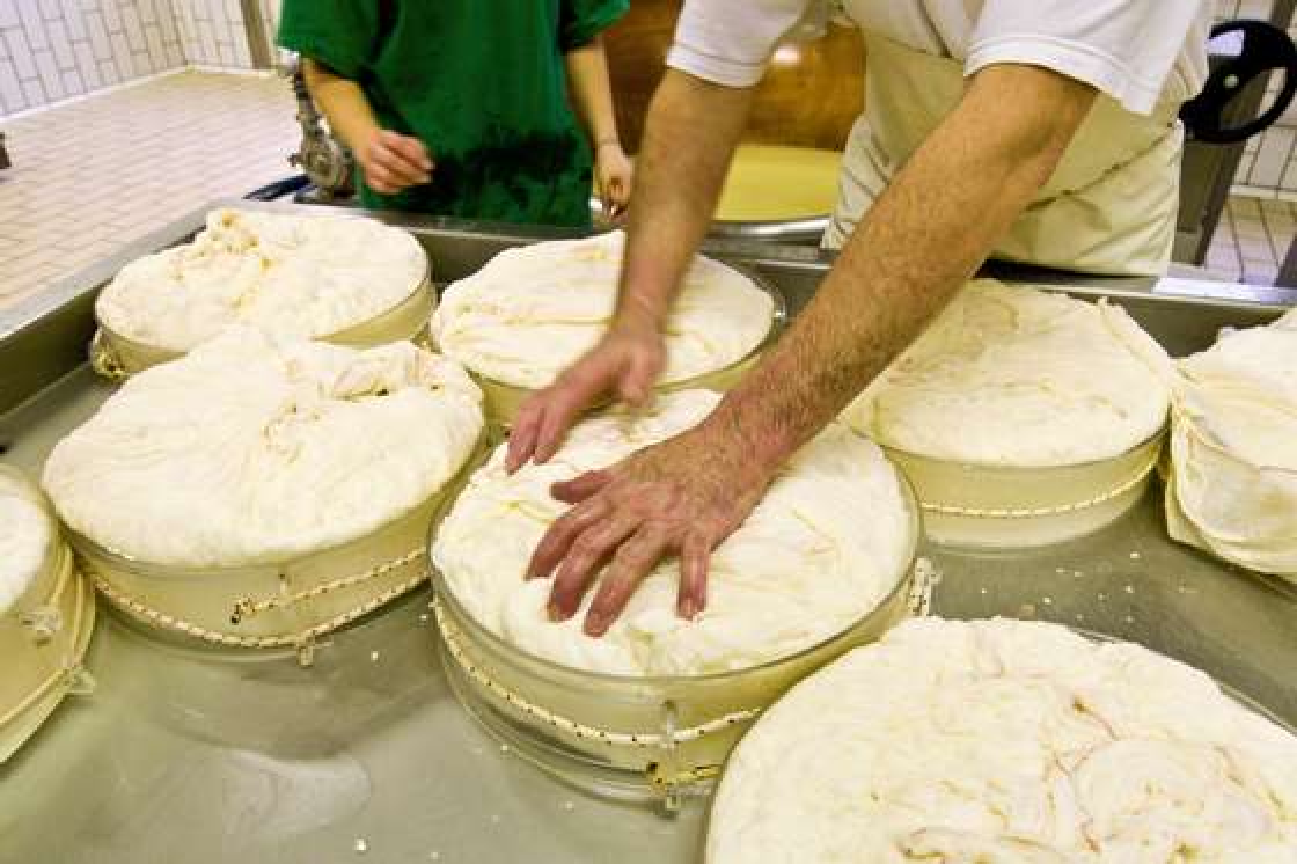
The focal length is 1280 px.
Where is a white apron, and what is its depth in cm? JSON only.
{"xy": [1075, 200], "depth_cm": 145.9}
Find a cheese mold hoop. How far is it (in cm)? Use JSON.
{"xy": [656, 656], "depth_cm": 95.4}
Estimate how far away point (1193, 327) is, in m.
1.440
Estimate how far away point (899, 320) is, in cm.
102.6
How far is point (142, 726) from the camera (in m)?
1.063
